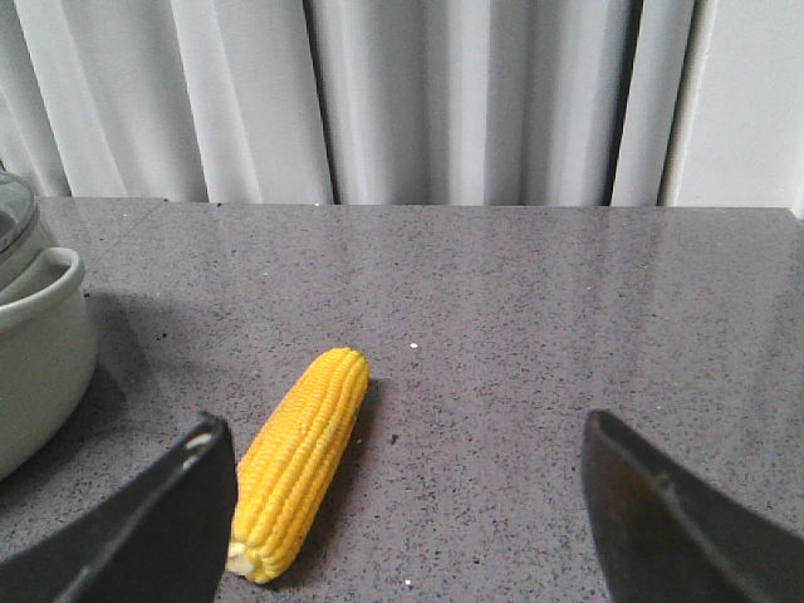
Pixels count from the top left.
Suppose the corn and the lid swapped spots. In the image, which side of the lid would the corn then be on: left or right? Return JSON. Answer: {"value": "left"}
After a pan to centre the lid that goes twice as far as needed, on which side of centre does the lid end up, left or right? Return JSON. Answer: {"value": "right"}
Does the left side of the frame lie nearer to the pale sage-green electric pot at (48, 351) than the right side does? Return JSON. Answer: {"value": "yes"}
